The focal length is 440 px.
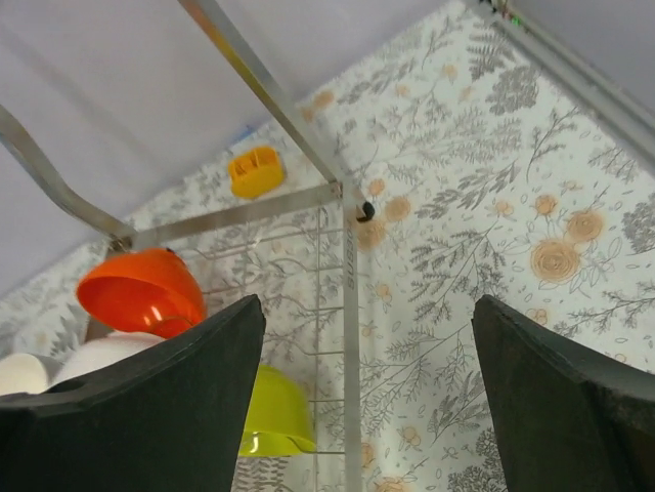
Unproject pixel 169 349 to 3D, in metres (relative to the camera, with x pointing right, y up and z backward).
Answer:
(-0.034, -0.023, -0.100)

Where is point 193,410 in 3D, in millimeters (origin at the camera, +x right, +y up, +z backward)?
(-28, -35, -96)

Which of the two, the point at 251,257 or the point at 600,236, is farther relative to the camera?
the point at 251,257

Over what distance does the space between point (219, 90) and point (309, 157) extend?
241 millimetres

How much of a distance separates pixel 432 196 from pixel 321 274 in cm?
13.8

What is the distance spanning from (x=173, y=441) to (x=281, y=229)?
426 mm

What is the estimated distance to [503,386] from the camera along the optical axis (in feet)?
0.373

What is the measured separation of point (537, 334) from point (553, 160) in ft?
1.177

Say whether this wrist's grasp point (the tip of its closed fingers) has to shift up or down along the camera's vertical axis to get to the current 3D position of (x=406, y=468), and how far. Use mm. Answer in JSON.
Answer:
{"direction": "down", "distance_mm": 159}

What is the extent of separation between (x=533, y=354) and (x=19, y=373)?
0.514 meters

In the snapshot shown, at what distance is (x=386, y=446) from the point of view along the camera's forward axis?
362 millimetres

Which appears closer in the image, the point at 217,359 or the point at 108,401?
the point at 108,401

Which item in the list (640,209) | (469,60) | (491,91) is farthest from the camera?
(469,60)

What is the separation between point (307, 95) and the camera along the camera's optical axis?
585 mm

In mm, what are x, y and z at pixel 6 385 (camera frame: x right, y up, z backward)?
(-316, -139, -465)

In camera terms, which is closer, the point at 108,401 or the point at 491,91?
the point at 108,401

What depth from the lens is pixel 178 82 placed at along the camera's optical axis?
1.725 ft

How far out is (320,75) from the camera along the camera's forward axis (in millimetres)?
575

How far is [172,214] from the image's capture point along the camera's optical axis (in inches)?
23.57

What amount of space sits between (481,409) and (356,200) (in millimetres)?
238

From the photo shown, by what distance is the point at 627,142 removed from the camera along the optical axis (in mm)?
381

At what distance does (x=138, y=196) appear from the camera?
625mm

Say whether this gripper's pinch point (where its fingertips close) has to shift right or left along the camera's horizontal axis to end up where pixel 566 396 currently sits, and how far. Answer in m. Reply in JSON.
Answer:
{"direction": "right", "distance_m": 0.030}

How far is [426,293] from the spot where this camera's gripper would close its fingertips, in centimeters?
26.7

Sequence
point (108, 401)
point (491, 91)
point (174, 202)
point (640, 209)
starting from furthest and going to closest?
1. point (174, 202)
2. point (491, 91)
3. point (640, 209)
4. point (108, 401)

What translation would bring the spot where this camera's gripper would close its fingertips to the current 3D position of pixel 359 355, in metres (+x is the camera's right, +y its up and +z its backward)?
(0.017, -0.080, -0.257)

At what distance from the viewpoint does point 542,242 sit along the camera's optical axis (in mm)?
375
